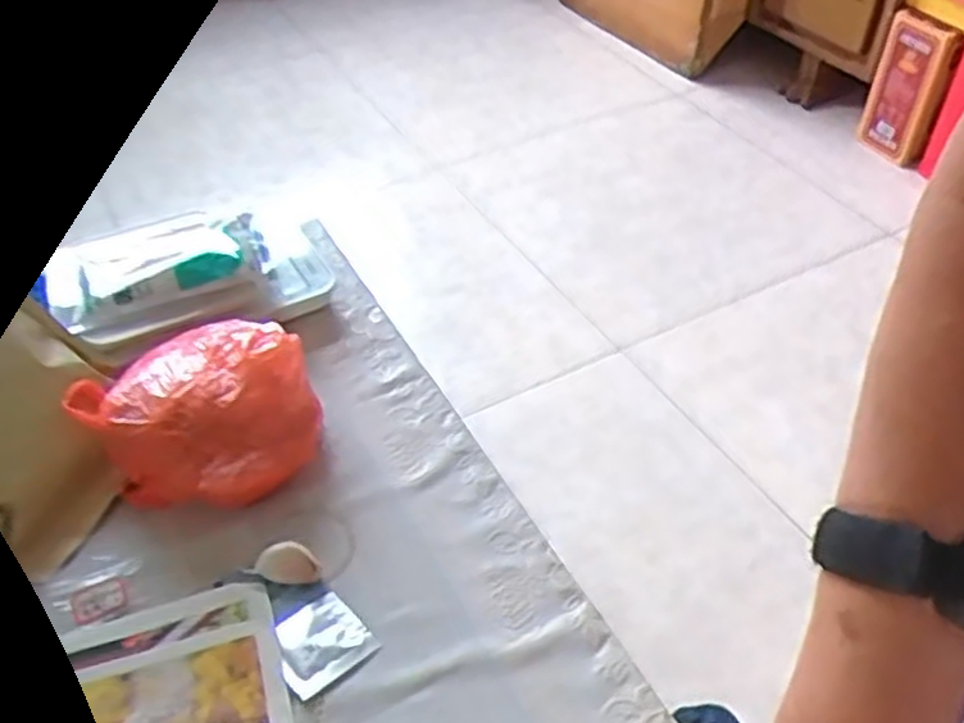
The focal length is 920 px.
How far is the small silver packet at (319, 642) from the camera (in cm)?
49.6
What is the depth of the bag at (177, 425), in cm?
57.5
